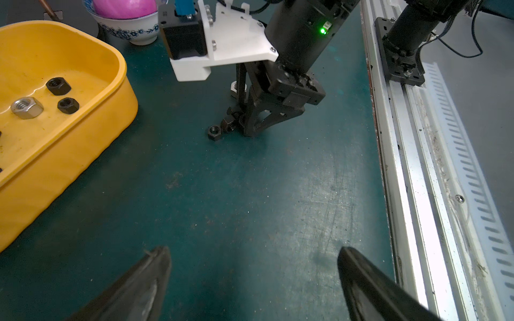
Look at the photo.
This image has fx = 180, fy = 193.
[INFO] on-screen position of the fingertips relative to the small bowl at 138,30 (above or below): below
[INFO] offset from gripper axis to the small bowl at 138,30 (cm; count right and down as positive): (-16.9, -12.3)
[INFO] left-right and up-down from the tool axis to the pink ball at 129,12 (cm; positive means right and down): (-16.7, -14.0)
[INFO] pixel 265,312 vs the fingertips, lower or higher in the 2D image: lower
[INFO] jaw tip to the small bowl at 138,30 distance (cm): 32.6
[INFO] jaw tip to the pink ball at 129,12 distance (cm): 31.9
